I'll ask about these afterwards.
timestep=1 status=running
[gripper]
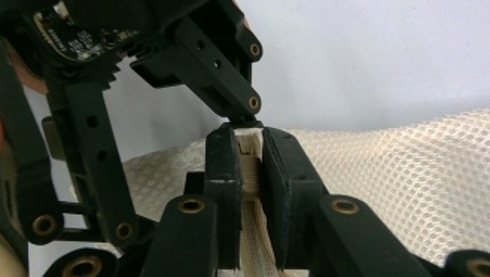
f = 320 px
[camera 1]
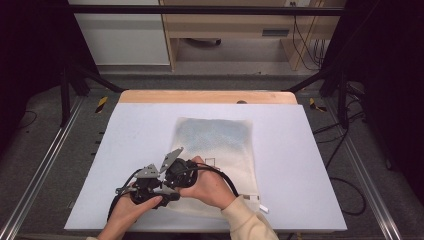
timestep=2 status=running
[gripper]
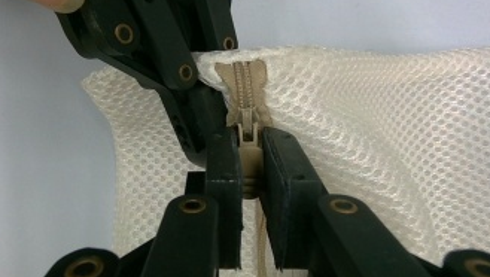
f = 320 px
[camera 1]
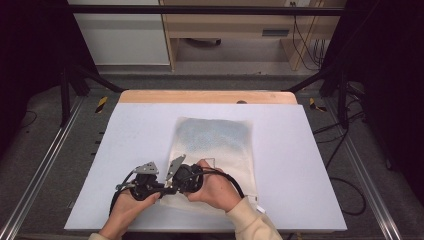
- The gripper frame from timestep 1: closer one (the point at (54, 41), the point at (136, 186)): point at (54, 41)
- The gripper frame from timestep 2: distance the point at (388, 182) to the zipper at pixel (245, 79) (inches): 2.1
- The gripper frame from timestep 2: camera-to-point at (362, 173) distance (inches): 3.9
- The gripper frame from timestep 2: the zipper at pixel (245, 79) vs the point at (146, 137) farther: point at (146, 137)
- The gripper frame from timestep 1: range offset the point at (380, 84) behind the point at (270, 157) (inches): 4.0
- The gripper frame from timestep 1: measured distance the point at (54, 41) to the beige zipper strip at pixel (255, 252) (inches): 3.8
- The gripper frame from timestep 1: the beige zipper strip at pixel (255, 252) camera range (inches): 4.9
